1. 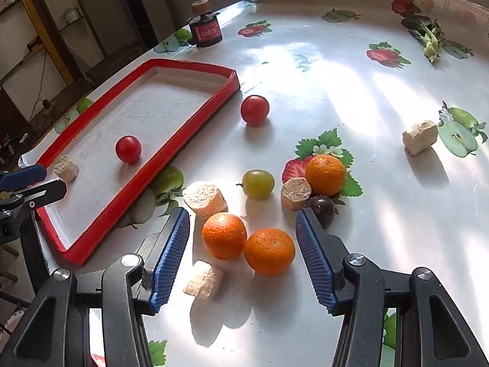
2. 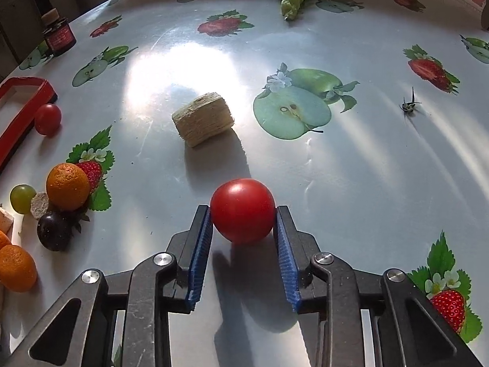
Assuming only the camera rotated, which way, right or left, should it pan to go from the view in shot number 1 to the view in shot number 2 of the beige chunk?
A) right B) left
A) right
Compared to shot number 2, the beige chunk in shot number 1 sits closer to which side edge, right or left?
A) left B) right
B) right
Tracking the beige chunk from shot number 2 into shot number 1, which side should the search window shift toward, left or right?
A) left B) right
B) right
